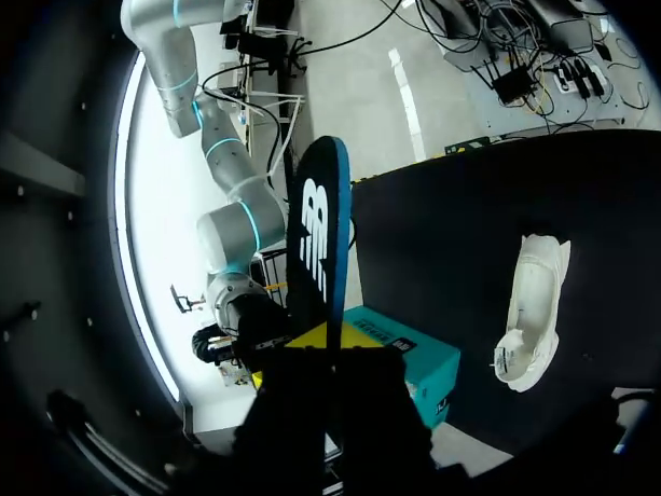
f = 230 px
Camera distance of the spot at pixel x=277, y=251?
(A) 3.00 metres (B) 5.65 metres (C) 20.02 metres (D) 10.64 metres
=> (A)
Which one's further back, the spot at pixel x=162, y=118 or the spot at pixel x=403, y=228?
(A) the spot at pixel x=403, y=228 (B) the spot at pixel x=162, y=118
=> (B)
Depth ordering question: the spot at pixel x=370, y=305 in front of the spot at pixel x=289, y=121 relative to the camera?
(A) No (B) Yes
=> (B)
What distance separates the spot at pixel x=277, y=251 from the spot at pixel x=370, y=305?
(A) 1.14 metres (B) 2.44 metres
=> (B)
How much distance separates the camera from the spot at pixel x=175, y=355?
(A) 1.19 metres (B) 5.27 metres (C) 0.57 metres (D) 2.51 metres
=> (D)
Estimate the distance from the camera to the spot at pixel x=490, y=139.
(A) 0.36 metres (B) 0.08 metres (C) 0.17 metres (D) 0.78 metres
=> (D)
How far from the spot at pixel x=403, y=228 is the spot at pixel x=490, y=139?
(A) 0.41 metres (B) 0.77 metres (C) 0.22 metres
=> (B)
